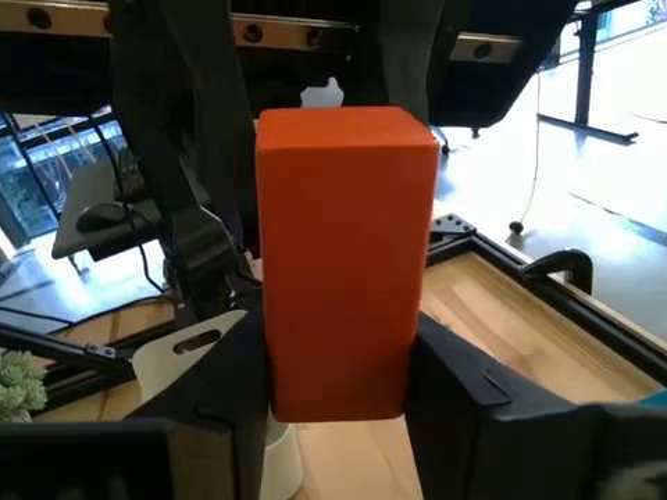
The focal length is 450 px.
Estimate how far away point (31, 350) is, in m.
0.530
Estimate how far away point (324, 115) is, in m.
0.086
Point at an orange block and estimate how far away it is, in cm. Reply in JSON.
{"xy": [348, 159], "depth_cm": 7.2}
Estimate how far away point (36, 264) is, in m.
3.268
